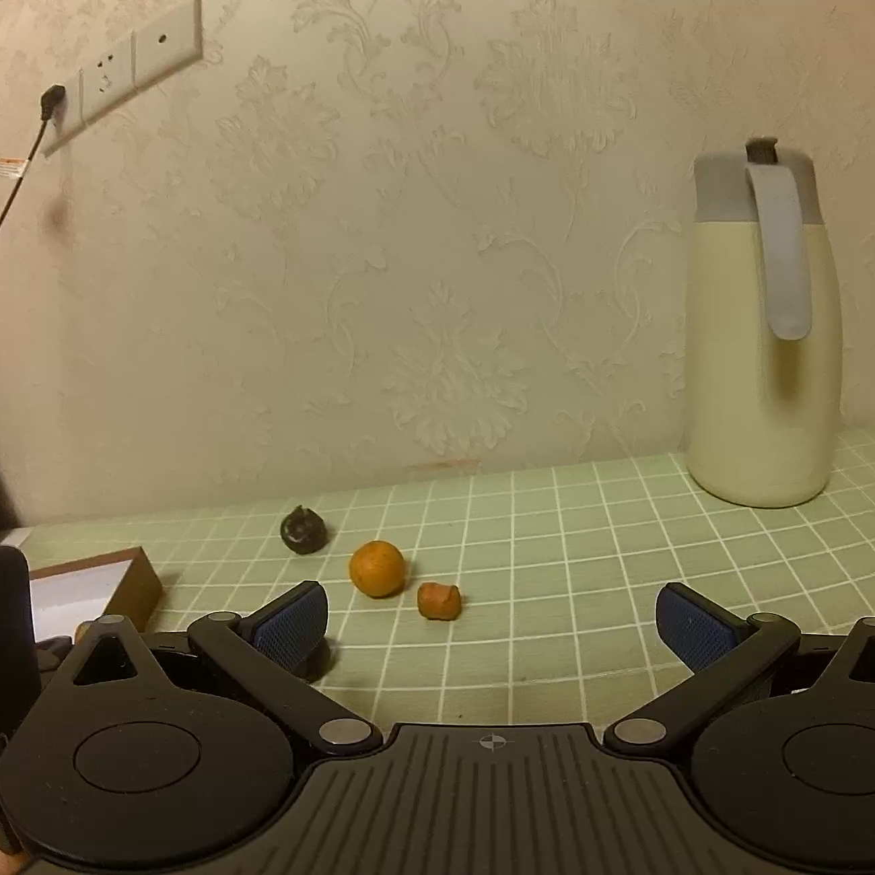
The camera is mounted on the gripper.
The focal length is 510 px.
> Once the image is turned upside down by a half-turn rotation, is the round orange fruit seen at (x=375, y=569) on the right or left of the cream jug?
Right.
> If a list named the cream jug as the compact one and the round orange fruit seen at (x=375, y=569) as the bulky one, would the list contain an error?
Yes.
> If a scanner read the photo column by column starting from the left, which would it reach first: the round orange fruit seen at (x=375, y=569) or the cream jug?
The round orange fruit.
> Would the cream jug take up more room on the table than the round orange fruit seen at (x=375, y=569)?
Yes.
